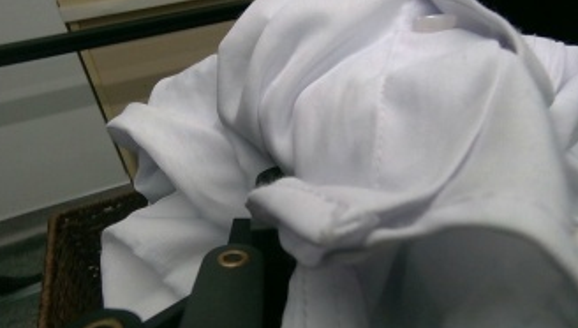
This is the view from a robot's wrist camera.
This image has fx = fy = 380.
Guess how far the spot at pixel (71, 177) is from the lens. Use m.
1.322
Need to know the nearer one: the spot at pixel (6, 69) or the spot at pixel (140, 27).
spot at pixel (140, 27)
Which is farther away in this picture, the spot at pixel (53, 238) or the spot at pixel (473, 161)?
spot at pixel (53, 238)
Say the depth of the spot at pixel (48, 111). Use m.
1.190
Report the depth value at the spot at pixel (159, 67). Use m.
1.320
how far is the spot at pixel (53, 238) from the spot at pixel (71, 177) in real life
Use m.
1.162
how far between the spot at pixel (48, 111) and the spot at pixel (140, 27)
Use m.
0.494
